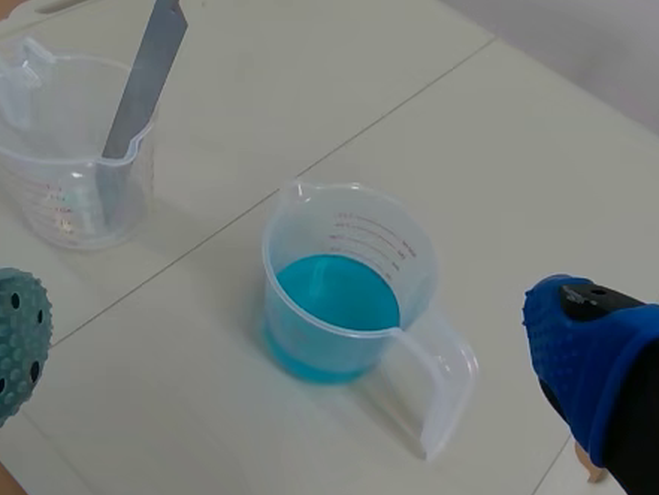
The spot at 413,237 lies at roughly 12.5 inches from the camera.
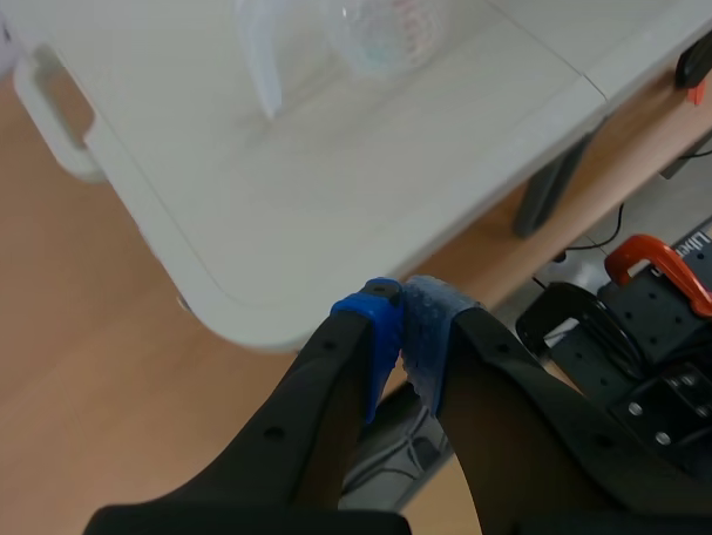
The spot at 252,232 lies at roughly 11.1 inches from the camera.
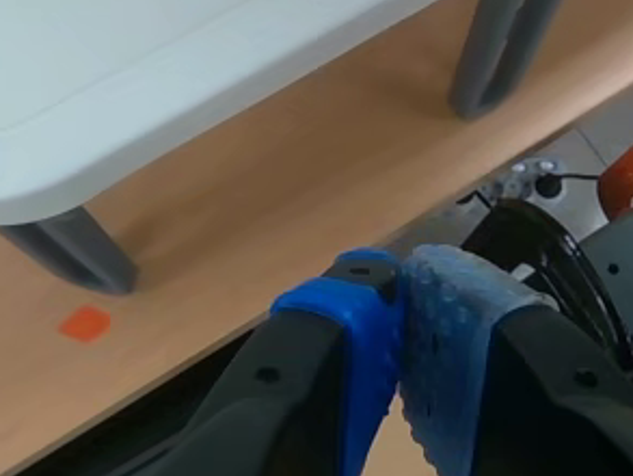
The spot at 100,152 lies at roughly 10.9 inches from the camera.
